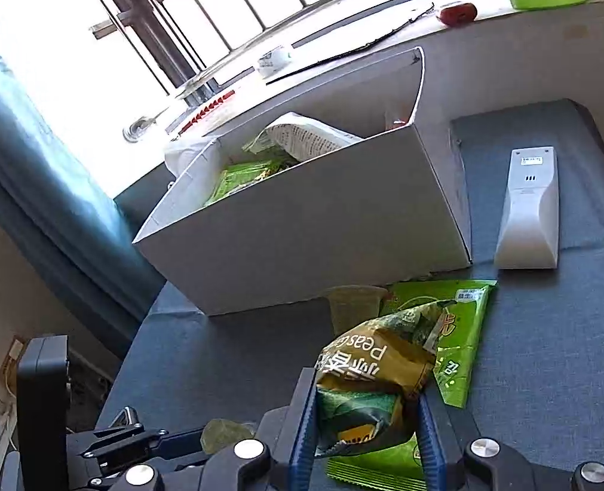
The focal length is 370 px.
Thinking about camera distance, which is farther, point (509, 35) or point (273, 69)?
point (273, 69)

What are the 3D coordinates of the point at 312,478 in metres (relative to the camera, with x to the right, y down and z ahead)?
(0.002, 0.145, 0.199)

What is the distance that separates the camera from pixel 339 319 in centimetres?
25.9

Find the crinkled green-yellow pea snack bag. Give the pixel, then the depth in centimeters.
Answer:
[370,380], 9.7 centimeters

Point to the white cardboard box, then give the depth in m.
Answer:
(310,230), 0.261 m

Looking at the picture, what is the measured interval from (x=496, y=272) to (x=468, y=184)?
0.117m

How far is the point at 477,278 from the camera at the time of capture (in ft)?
0.779

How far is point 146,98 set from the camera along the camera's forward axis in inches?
38.07

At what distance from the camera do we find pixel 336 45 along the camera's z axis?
58.7 centimetres

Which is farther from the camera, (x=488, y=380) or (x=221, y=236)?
(x=221, y=236)

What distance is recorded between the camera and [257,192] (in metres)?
0.249

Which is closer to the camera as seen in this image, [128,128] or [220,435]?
[220,435]

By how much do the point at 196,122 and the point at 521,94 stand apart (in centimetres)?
69.2

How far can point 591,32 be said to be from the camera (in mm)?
269

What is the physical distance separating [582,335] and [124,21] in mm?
1289

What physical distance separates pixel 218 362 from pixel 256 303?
6.9 cm

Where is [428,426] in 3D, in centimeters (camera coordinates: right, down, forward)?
(3.0, 4.4, 7.8)

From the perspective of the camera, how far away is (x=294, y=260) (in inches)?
11.40

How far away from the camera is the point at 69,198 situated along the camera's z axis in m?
0.651
